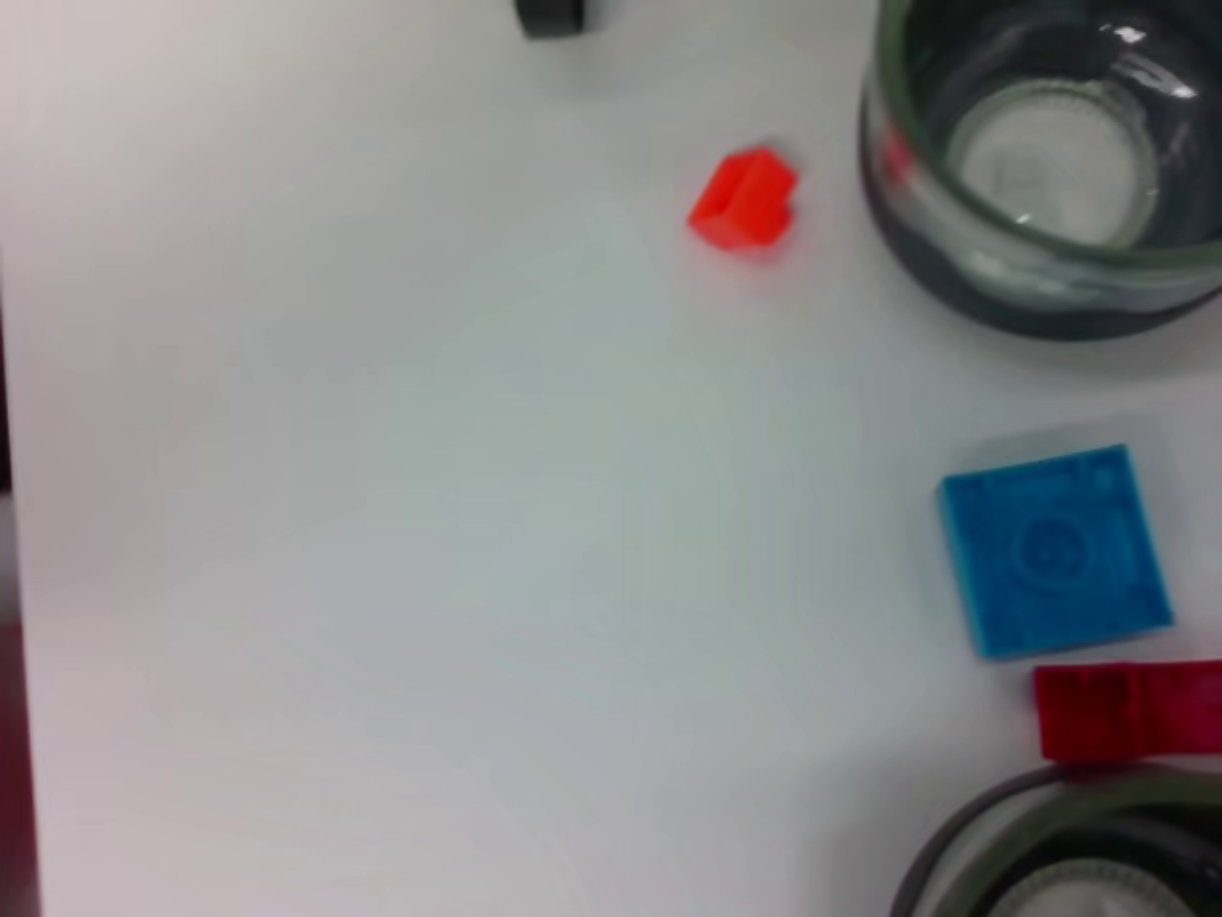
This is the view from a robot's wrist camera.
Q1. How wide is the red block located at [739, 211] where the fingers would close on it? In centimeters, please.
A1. 1.8 centimeters

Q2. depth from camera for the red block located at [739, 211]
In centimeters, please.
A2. 23.1 centimeters

